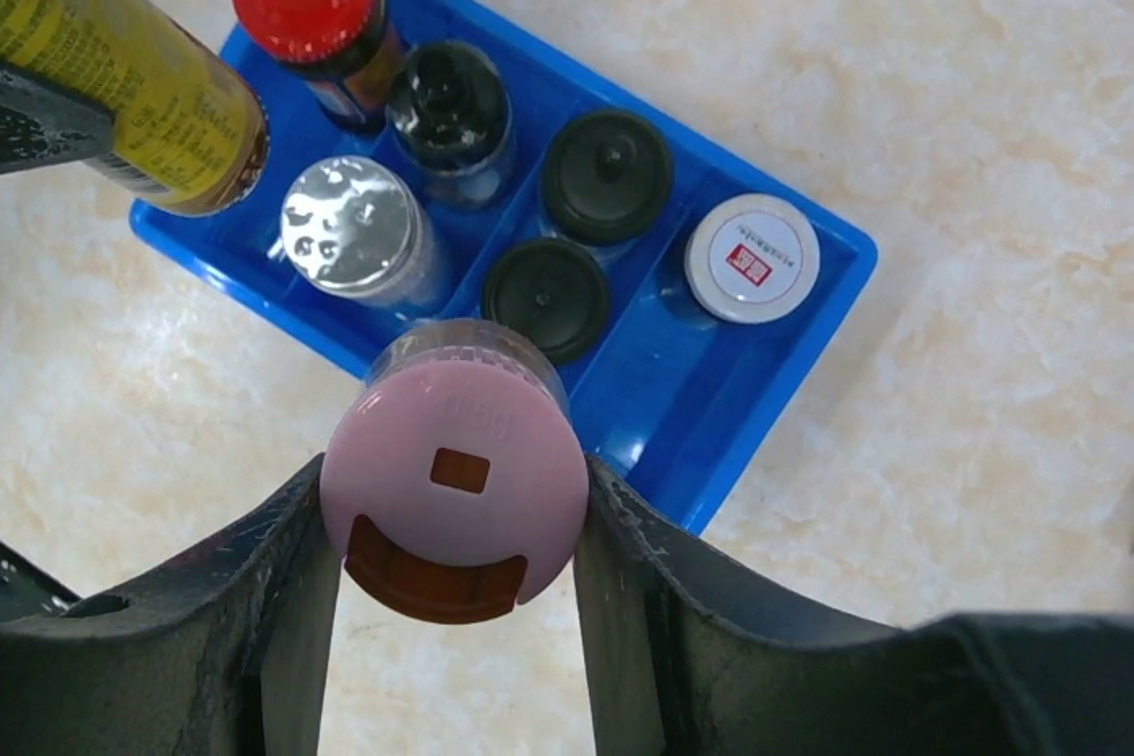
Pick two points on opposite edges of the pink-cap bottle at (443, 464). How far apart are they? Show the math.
Actual size ≈ 4.4 cm
Edge pixels: (349, 411), (576, 540)
Size in pixels = √((576 - 349)² + (540 - 411)²) = 261 px
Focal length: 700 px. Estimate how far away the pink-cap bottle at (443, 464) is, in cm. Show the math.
Depth = focal length × actual size / size in pixels = 700 × 4.4 / 261 = 11.8 cm
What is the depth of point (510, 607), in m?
0.12
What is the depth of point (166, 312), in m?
0.47
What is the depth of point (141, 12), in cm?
15.0
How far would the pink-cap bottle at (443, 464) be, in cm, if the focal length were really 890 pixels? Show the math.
Depth = focal length × actual size / size in pixels = 890 × 4.4 / 261 = 15.0 cm
